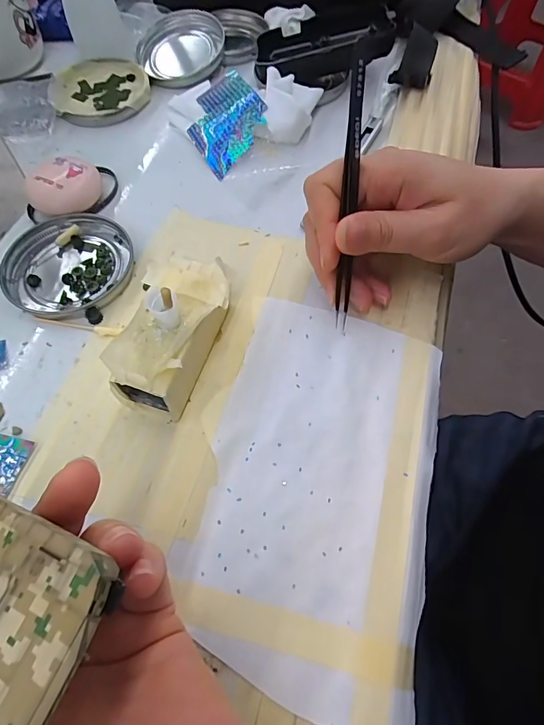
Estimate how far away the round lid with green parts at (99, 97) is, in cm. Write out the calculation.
Opposite edges: (48, 93), (151, 93)
Physical span parallel to the image plane ≈ 8.5 cm
Span in pixels = 151 - 48 = 103 px
Focal length ≈ 410 px
Distance = focal length × physical span / span in pixels = 410 × 8.5 / 103 = 33.8 cm
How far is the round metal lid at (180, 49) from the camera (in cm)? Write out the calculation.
Opposite edges: (136, 49), (224, 49)
Physical span parallel to the image plane ≈ 7.6 cm
Span in pixels = 224 - 136 = 88 px
Distance = focal length × physical span / span in pixels = 410 × 7.6 / 88 = 35.4 cm
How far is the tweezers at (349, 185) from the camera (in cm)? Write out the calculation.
Opposite edges: (359, 44), (343, 328)
Physical span parallel to the image plane ≈ 14.4 cm
Span in pixels = √((359 - 343)² + (328 - 44)²) = 284 px
Distance = focal length × physical span / span in pixels = 410 × 14.4 / 284 = 20.8 cm
